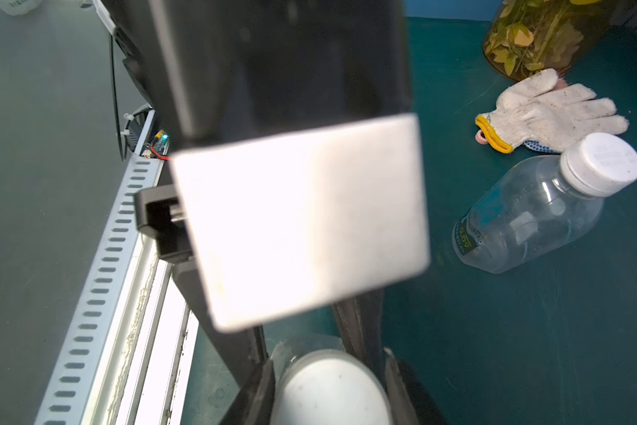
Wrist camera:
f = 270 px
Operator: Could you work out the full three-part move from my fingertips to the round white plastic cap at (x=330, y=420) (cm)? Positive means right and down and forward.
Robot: [0.2, 0.1, -1.2]
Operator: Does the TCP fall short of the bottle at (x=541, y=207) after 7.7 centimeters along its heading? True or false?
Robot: True.
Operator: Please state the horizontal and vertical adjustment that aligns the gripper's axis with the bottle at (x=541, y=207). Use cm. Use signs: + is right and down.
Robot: [16.9, -0.4]
